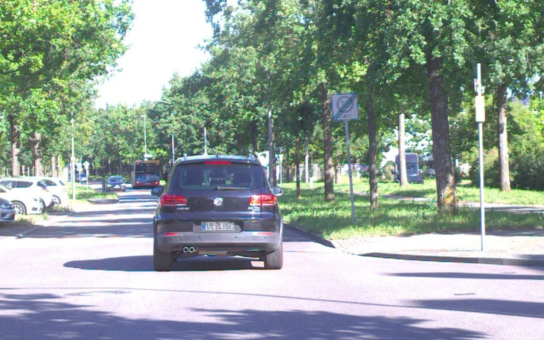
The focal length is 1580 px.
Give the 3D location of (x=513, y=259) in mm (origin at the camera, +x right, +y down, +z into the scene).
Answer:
(3628, 1333, 23781)

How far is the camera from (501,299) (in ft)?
53.3

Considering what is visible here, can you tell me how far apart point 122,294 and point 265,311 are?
285 cm

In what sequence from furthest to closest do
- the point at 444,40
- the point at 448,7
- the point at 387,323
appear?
the point at 444,40 → the point at 448,7 → the point at 387,323

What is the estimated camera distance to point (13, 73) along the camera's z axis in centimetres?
4579

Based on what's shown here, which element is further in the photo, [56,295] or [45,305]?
[56,295]

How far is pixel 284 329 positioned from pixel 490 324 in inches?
70.0

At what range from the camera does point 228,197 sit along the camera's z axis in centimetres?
2130

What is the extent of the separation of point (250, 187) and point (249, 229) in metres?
0.61

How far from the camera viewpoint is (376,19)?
33.1 m

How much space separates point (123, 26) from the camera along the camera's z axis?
163 feet

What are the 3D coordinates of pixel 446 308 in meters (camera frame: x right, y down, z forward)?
(1.67, 1.32, 15.21)

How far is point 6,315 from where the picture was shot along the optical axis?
15525mm

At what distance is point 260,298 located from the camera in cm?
1668

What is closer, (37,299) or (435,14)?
(37,299)

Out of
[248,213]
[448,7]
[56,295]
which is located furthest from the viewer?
[448,7]

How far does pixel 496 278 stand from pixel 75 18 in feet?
89.9

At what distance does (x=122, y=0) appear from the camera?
4849cm

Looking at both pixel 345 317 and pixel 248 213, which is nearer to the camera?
pixel 345 317

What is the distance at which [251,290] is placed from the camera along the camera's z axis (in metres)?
17.9

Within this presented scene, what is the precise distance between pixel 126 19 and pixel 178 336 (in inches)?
1499

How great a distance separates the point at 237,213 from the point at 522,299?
20.6 ft

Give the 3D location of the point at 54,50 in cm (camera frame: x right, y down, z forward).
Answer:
(-771, -422, 5632)
